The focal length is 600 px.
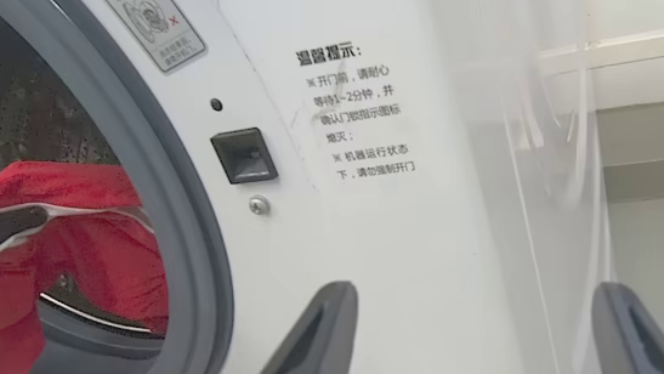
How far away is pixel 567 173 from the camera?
0.33m

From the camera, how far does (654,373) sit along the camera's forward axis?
68 mm

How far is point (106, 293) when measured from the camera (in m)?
0.38

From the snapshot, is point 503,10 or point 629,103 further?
point 629,103

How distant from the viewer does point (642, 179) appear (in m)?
0.80

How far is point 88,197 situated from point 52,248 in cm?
5.4

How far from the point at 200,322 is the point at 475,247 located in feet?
0.51

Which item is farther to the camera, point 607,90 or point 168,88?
point 607,90

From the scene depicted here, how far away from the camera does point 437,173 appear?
0.18 m

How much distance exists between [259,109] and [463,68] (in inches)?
3.08

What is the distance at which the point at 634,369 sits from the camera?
7.0 centimetres

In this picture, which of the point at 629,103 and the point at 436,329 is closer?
the point at 436,329

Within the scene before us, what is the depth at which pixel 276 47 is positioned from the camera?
0.606 ft

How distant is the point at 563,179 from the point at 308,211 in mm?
159

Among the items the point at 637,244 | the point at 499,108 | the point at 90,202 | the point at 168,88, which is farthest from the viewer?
the point at 637,244

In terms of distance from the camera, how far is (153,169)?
9.98 inches

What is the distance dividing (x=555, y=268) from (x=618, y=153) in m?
0.65

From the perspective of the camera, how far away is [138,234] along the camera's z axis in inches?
14.03

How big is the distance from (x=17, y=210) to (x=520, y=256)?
26.4 centimetres

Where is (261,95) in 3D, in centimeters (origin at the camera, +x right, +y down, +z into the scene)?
(-2.3, -3.2, 21.6)

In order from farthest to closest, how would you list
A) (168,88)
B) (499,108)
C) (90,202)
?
1. (90,202)
2. (168,88)
3. (499,108)

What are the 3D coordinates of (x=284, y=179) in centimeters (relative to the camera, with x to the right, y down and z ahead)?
(-1.7, -0.3, 23.1)

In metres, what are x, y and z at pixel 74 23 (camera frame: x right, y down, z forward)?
(-0.091, -0.059, 0.237)
